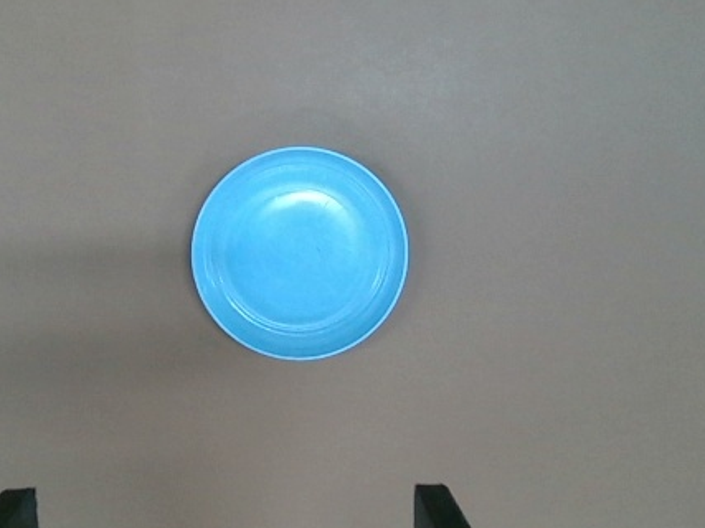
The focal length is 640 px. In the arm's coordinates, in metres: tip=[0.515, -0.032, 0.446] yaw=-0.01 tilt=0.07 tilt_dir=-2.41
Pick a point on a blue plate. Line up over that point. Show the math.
Blue plate: pixel (299, 245)
Where the gripper would land: (275, 251)
Gap right in the picture ≈ 0.022 m
Gap up in the picture ≈ 0.006 m
Picture right, in the arm's axes = (cos(yaw), sin(yaw)) = (cos(-0.01), sin(-0.01)) = (1.000, -0.010)
Picture up, in the arm's axes = (-sin(yaw), cos(yaw)) = (0.010, 1.000)
Move = gap right · picture right + gap up · picture up = 0.022 · (1.000, -0.010) + 0.006 · (0.010, 1.000) = (0.022, 0.006) m
Goal = tip + move = (0.515, -0.032) + (0.022, 0.006) = (0.537, -0.026) m
Distance to move = √(0.022² + 0.006²) = 0.023 m
Lined up before the move (within 0.02 m)? 0.023 ≥ 0.02, so no
